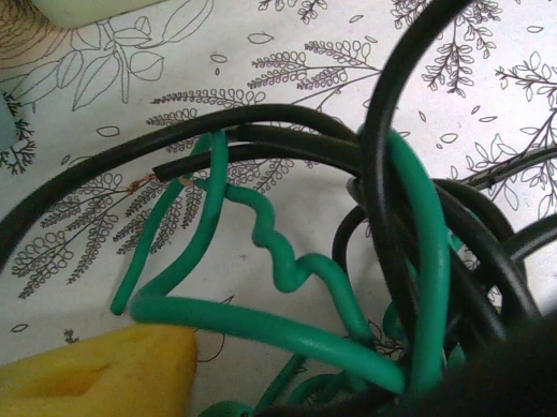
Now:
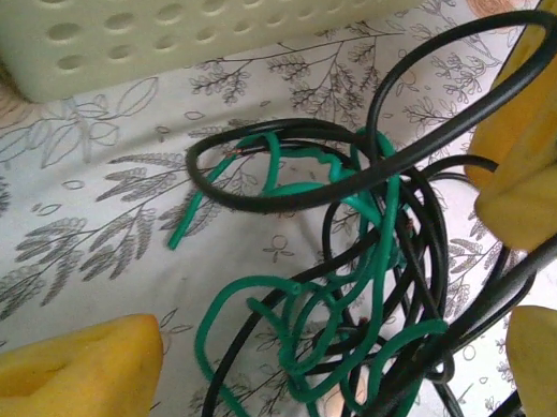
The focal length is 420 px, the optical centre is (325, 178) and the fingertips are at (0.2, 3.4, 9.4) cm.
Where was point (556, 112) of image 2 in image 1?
out of view
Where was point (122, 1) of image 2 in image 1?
out of view
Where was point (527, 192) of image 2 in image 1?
out of view
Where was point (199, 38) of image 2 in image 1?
out of view
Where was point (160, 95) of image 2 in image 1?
[216, 14]
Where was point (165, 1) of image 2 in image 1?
out of view
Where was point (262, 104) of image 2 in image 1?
[352, 20]
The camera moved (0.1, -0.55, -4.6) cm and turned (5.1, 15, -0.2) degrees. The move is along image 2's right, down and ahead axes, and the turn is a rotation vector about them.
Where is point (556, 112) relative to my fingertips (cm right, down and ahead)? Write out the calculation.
Same point in image 1: out of view, so can't triangulate
Depth ≈ 8.3 cm
Right of the camera = (x - centre x) * depth / focal length = (556 - 325) * 8.3 / 420 = 4.6 cm
Down from the camera = (y - centre y) * depth / focal length = (112 - 178) * 8.3 / 420 = -1.3 cm
Offset = (right, down, depth) - fingertips = (4.6, -1.3, 8.3) - (0.2, 3.4, 9.4) = (4.4, -4.7, -1.1) cm
Would closing now pinch that exact spot? no
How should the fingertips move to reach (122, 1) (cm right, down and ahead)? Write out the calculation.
Same point in image 1: out of view, so can't triangulate
Depth ≈ 10.8 cm
Right of the camera = (x - centre x) * depth / focal length = (122 - 325) * 10.8 / 420 = -5.2 cm
Down from the camera = (y - centre y) * depth / focal length = (1 - 178) * 10.8 / 420 = -4.6 cm
Offset = (right, down, depth) - fingertips = (-5.2, -4.6, 10.8) - (0.2, 3.4, 9.4) = (-5.4, -8.0, 1.4) cm
Would closing now pinch that exact spot? no
